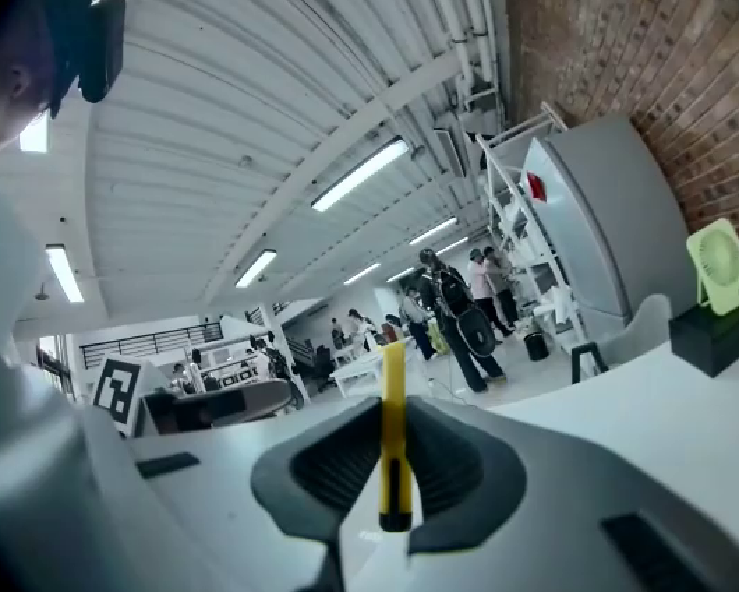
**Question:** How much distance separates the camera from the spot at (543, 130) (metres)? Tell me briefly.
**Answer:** I'd estimate 0.97 m.

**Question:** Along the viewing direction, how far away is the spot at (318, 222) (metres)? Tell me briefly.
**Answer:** About 3.23 m from the camera.

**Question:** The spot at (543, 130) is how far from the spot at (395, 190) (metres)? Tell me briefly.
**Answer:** Somewhere around 2.39 m.

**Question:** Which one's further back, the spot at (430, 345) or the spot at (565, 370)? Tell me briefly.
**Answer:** The spot at (430, 345) is further.

